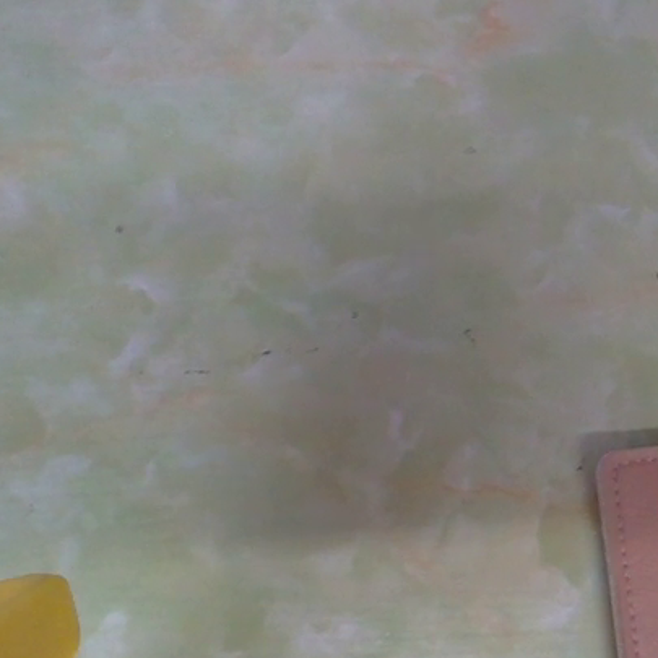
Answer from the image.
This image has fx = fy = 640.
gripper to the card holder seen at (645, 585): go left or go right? right
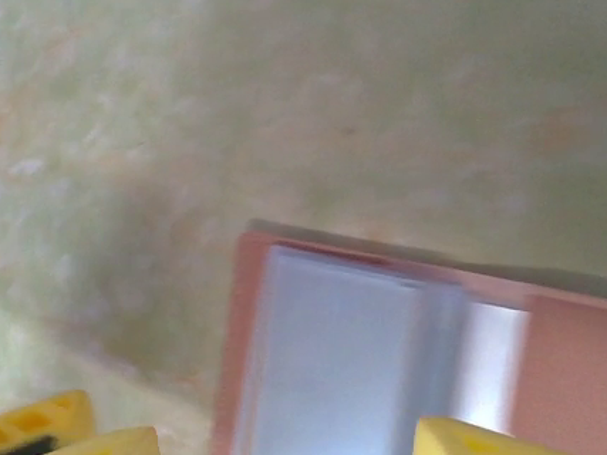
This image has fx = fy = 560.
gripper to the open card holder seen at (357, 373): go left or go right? right
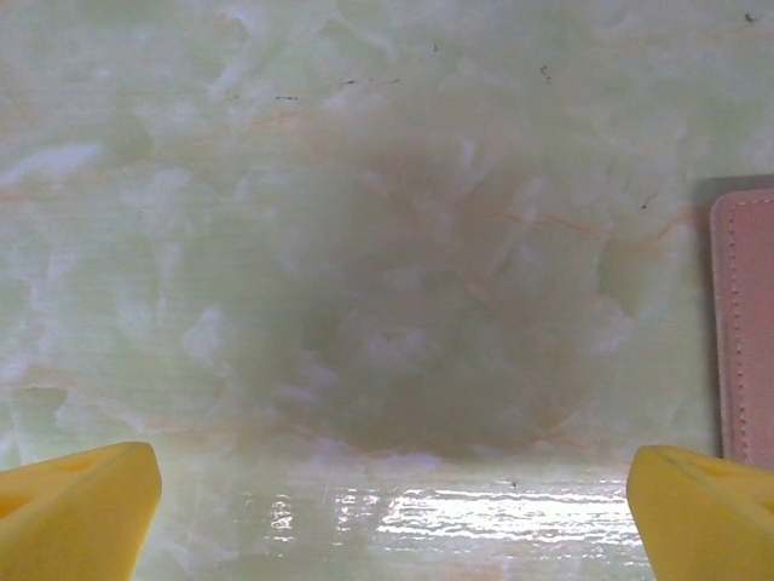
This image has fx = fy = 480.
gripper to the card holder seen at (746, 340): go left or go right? right
